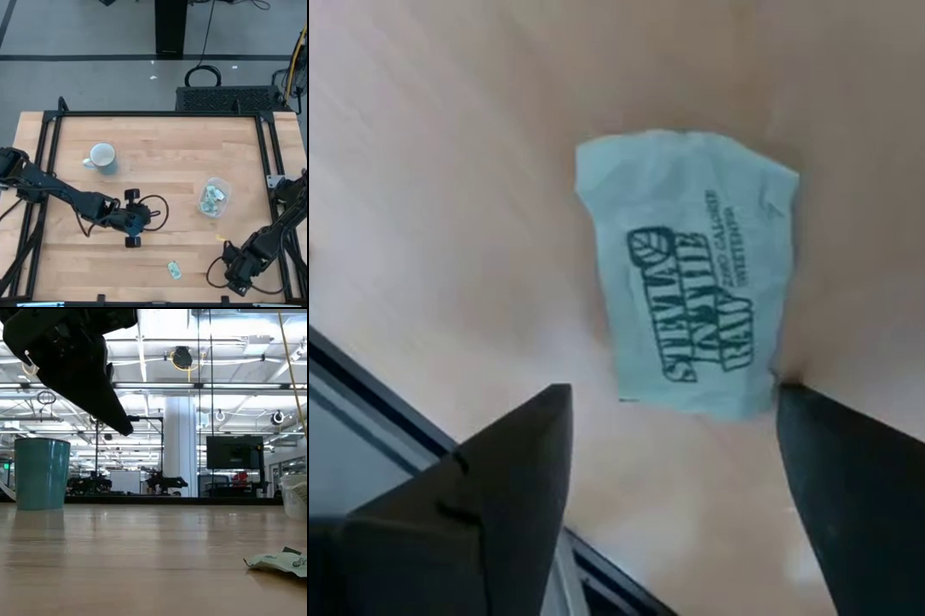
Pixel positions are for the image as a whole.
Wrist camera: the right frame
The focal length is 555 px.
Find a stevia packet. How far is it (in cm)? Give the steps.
Pixel: (694, 298)
Opposite edges: (597, 268), (791, 280)
Apparent size = sqrt((791 - 597)**2 + (280 - 268)**2) = 194 px
Physical size ~ 3.0 cm
Depth = focal length * physical size / apparent size = 555 * 3.0 / 194 = 8.6 cm
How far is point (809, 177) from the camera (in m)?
0.070
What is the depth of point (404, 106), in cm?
7.9
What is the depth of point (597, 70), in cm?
6.9
